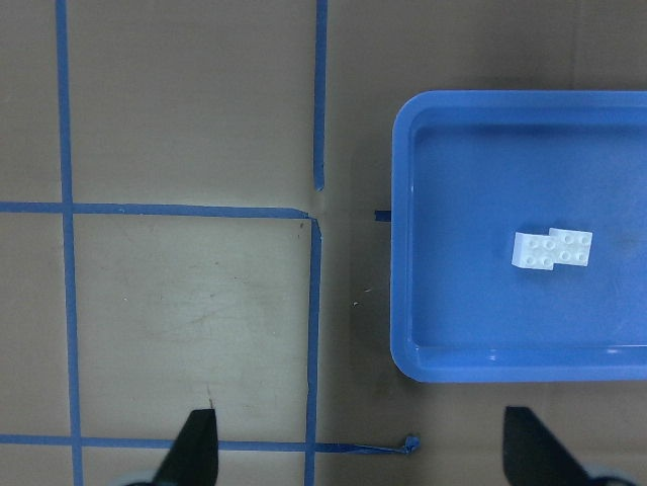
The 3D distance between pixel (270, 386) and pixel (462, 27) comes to 39 cm.
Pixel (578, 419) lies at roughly 48 cm from the camera.
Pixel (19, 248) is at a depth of 46 cm.
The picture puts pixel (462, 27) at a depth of 43 cm.
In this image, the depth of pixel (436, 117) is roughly 43 cm.
